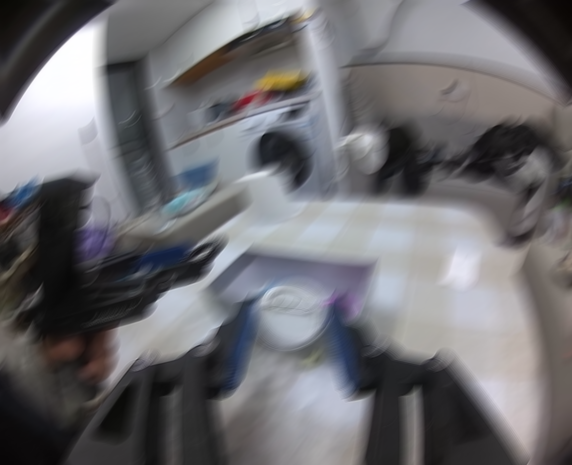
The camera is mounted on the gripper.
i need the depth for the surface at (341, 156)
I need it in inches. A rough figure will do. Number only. 44
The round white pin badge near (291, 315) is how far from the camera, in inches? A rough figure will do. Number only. 5
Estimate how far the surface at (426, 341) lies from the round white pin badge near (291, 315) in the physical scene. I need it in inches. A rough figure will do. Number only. 7
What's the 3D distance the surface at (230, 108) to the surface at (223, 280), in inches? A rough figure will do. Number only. 75
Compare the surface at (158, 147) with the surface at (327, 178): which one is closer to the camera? surface at (327, 178)
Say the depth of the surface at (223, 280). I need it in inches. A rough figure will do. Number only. 11
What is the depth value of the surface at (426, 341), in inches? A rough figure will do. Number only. 8
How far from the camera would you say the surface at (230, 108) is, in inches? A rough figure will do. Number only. 63
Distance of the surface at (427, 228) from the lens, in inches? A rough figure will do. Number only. 15
